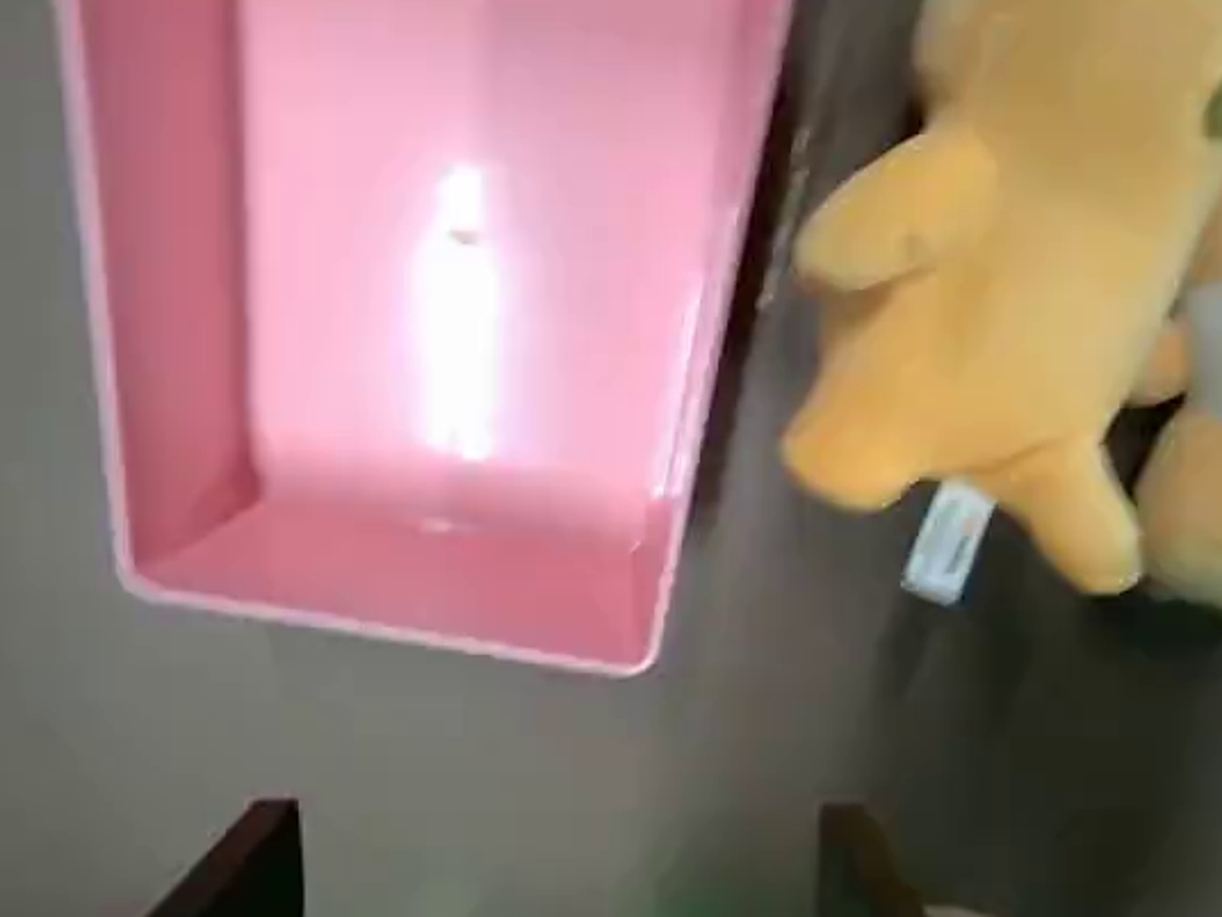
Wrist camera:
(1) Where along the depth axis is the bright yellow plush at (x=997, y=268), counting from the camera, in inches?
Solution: 12.1in
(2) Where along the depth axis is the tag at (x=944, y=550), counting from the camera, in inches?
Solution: 13.4in
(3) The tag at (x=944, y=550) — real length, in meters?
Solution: 0.047m
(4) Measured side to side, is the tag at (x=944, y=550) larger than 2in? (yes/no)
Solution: no
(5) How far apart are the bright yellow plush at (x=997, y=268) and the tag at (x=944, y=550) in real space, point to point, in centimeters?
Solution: 10.5cm
